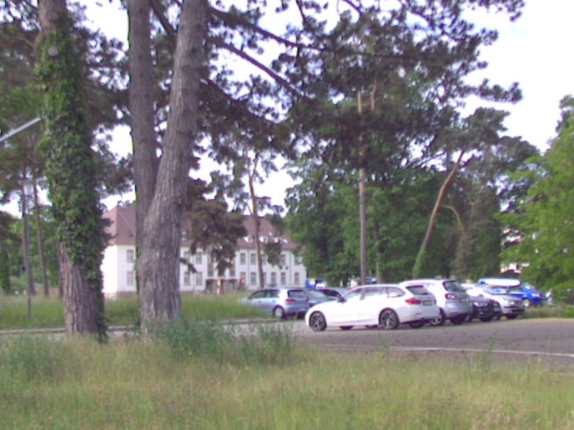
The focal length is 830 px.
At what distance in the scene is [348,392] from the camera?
8.95 meters

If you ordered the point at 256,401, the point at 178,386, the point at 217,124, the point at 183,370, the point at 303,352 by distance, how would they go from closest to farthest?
the point at 256,401, the point at 178,386, the point at 183,370, the point at 303,352, the point at 217,124

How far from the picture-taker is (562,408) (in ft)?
22.6

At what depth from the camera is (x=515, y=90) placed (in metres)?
15.1

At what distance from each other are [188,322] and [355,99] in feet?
30.9

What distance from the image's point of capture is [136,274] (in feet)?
46.7

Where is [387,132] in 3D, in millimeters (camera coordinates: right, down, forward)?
(2159, -1706, 18249)

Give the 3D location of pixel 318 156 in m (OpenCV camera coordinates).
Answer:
(0.70, -1.30, 19.13)

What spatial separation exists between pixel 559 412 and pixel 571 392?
1454mm

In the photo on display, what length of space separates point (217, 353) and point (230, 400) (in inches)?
98.0

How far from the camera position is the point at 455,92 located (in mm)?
15250

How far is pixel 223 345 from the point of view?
39.3 feet

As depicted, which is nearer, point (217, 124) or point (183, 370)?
point (183, 370)

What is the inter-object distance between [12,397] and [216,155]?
1264 cm

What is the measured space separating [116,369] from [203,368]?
119cm

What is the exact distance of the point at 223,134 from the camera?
21417 mm

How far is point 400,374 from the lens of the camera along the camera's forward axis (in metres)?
10.7

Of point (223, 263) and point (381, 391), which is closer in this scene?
point (381, 391)

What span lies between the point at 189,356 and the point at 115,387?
5.72 ft

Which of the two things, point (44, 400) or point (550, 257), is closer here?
point (44, 400)

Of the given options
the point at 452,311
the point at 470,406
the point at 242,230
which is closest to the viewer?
the point at 470,406

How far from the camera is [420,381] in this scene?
30.6ft

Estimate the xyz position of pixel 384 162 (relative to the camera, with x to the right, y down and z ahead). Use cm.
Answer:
(218, -116, 1905)
